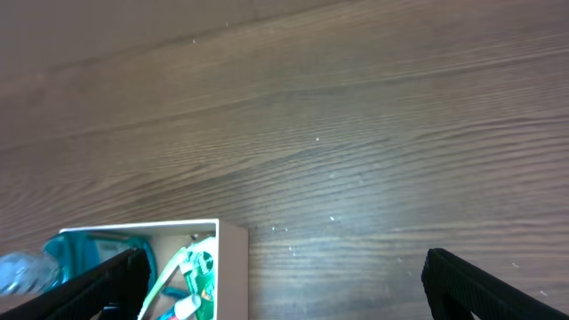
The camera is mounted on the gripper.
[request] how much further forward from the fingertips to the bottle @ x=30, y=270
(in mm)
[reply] 102mm.
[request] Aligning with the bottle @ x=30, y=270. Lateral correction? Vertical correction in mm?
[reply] Left: 207mm, down: 110mm.
